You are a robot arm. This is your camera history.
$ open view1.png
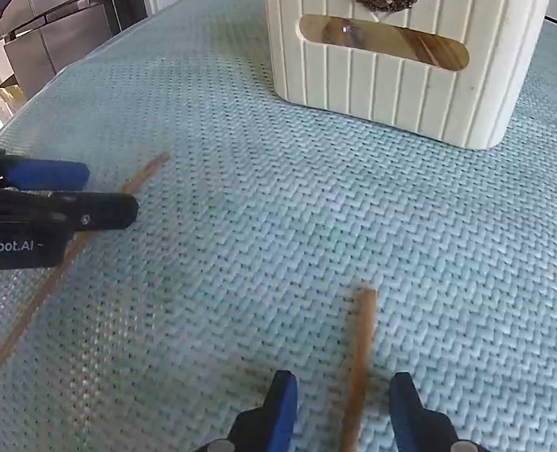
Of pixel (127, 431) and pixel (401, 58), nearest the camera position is pixel (127, 431).
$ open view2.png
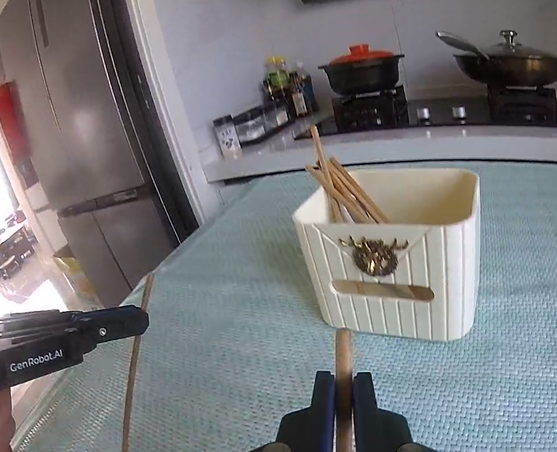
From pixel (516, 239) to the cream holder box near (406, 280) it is 23.6cm.
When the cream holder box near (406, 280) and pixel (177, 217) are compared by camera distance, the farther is pixel (177, 217).
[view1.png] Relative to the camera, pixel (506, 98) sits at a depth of 15.8cm.
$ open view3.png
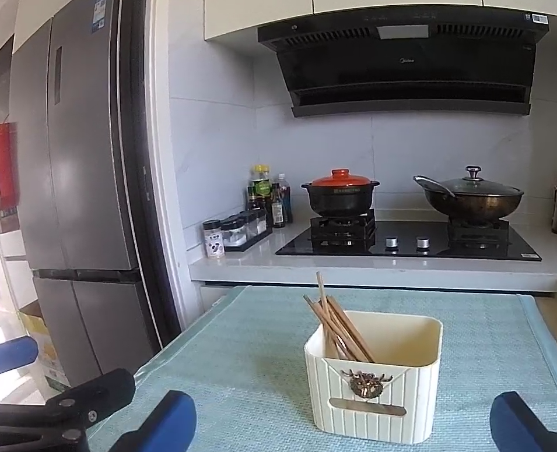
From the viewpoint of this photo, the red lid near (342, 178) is 110.5cm away.
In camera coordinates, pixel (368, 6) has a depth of 88.1cm.
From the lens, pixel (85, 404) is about 11.9cm away.
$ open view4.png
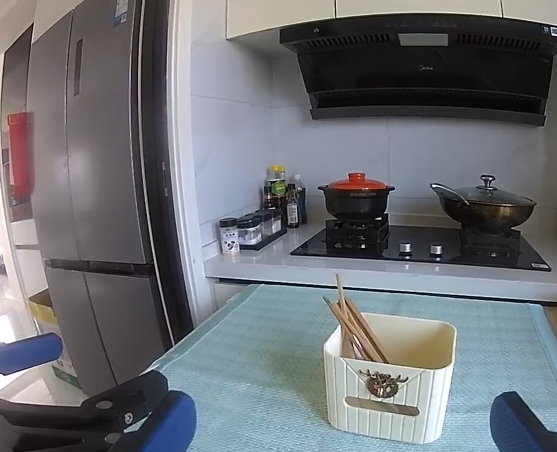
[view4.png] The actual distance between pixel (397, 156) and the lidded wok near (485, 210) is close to 51.1cm.
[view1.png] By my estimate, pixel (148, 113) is 25.9cm from the camera.
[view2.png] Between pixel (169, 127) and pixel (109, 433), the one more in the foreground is pixel (109, 433).
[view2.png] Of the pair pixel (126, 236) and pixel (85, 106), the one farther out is pixel (126, 236).
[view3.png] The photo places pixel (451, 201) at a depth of 90.7cm.
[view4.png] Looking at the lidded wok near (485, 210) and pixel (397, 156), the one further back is pixel (397, 156).
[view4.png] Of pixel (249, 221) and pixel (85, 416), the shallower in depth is pixel (85, 416).
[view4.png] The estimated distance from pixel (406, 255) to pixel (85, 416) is 94.2cm.
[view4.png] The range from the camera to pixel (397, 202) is 135.3cm.
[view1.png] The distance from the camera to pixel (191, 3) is 50.3cm.
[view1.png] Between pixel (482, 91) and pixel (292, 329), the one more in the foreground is pixel (292, 329).
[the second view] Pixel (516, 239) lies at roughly 39.5cm from the camera.
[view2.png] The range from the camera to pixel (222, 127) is 96.5cm.
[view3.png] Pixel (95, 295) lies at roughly 119.4cm from the camera.
